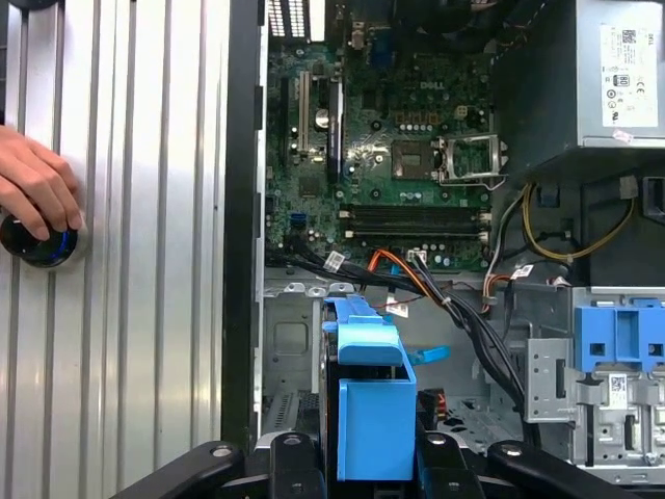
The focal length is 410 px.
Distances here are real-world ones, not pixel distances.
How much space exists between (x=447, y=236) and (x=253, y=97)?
0.804 feet

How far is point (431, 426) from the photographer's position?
0.888 ft

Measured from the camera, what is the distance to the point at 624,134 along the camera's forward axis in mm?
307

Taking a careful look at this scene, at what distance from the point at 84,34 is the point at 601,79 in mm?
519

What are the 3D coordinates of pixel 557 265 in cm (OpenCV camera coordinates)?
(22.4, 1.1, 40.3)

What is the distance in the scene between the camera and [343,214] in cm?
42.1

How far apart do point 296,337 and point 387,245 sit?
0.139m

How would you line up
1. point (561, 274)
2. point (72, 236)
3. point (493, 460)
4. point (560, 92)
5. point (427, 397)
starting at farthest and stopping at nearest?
point (72, 236) → point (561, 274) → point (560, 92) → point (427, 397) → point (493, 460)

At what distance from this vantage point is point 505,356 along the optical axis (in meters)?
0.347

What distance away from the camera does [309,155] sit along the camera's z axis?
0.440 meters

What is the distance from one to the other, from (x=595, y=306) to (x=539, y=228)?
0.177 metres

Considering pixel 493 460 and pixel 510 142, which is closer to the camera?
pixel 493 460

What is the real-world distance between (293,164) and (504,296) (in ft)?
0.842

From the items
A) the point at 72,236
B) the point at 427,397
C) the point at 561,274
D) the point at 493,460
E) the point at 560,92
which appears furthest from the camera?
the point at 72,236

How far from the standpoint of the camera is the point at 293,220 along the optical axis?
0.432 m

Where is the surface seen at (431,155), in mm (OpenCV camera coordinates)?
(110, -107, 446)

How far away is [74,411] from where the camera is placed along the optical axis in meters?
0.444

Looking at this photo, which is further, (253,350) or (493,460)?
(253,350)

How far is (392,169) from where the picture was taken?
0.443m

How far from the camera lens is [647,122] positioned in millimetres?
307

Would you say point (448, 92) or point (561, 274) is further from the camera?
point (448, 92)

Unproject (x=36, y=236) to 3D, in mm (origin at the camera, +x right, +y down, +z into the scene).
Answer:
(-283, -17, 394)

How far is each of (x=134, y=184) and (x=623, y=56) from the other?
1.539 feet
